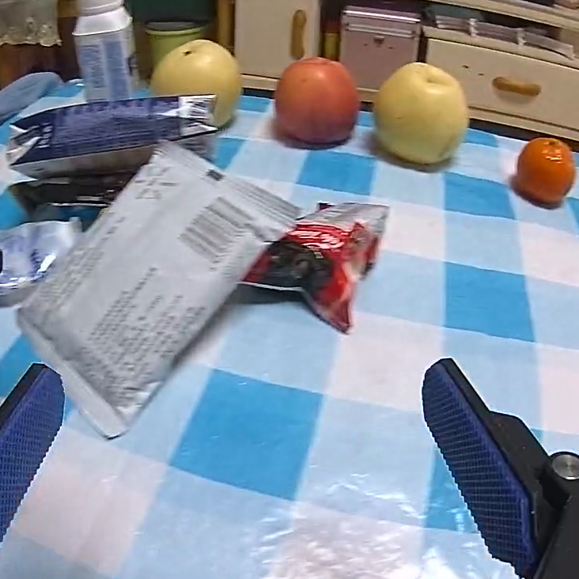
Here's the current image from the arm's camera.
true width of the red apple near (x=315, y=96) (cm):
7.0
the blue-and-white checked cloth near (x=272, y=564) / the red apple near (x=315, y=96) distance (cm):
32.4
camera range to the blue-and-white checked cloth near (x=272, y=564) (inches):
6.2
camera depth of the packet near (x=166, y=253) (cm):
23.4
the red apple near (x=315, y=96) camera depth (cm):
37.3
